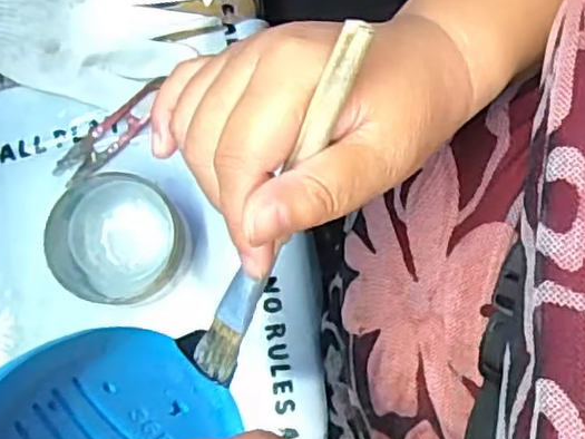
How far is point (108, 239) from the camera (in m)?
0.434
